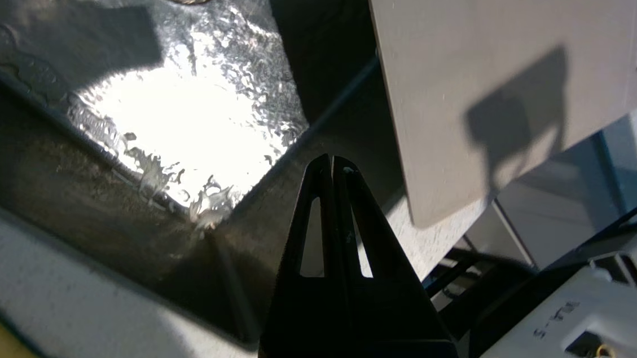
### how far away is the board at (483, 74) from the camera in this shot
Its depth is about 35.0 cm.

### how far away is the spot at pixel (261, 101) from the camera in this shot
Its depth is about 48.2 cm.

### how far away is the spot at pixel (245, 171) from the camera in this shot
Its depth is about 49.5 cm.

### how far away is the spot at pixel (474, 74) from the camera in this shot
Its depth is about 34.7 cm.

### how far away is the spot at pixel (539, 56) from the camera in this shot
Its depth is about 37.6 cm.

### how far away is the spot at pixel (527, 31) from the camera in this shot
Its depth is about 36.2 cm.

